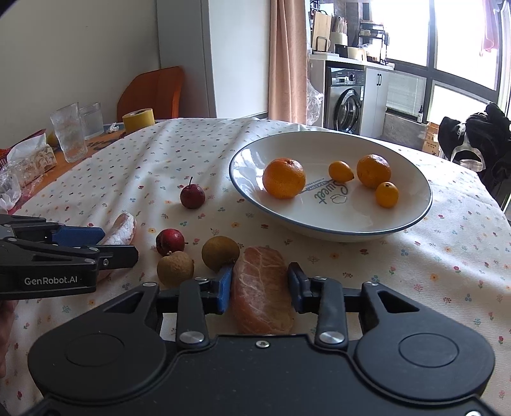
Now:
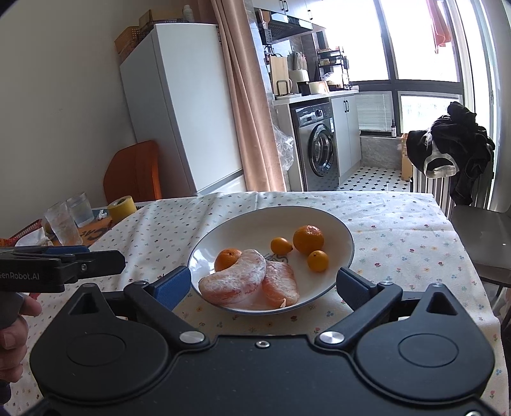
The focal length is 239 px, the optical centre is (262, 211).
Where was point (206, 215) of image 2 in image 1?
[241, 133]
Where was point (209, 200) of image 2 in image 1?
[243, 123]
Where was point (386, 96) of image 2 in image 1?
[420, 81]
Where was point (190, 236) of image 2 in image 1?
[221, 150]
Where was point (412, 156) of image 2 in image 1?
[442, 140]
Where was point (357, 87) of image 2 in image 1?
[392, 65]
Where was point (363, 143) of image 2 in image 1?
[387, 120]
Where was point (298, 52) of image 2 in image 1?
[340, 17]
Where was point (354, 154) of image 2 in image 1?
[376, 128]
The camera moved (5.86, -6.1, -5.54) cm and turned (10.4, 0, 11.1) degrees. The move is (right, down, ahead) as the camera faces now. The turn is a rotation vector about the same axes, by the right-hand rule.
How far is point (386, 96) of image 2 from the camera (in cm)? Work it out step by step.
Match in image 1: (420, 81)
Lens distortion: too large to triangulate
Estimated depth ≈ 216.0 cm
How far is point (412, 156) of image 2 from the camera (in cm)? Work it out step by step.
Match in image 1: (442, 140)
Lens distortion: too large to triangulate
Estimated depth ≈ 93.3 cm
